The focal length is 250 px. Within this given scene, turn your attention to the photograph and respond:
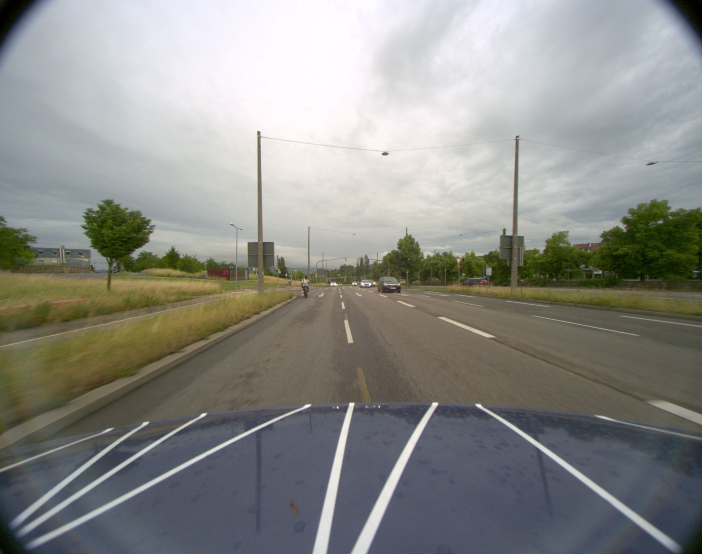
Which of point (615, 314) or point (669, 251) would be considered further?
point (669, 251)

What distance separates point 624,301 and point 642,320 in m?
3.52

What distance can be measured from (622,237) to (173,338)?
4199 cm

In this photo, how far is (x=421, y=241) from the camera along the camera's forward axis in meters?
44.0

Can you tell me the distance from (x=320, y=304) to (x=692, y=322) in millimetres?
15059

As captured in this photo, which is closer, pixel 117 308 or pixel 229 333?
pixel 229 333

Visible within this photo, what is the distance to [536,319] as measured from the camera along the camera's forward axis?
8.98 m

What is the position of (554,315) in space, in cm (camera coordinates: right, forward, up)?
(819, 999, -146)

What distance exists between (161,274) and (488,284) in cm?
5327

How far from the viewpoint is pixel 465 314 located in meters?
10.1

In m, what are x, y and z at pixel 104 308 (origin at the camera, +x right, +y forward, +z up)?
(-10.74, 10.67, -1.23)

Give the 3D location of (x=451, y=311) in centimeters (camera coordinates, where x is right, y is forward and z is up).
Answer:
(445, 1109, -142)

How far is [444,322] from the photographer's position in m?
8.62

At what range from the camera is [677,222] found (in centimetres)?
2507

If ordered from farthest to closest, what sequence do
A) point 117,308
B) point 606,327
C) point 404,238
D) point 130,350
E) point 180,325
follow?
point 404,238 > point 117,308 > point 606,327 > point 180,325 > point 130,350

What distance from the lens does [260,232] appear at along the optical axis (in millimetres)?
17052

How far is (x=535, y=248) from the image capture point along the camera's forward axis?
4524 centimetres

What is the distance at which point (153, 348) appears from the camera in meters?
5.08

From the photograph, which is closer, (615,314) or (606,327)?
(606,327)

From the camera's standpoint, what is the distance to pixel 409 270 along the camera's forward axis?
4415 centimetres

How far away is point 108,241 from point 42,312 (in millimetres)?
7620

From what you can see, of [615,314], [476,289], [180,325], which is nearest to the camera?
[180,325]

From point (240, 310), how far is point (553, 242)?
152ft
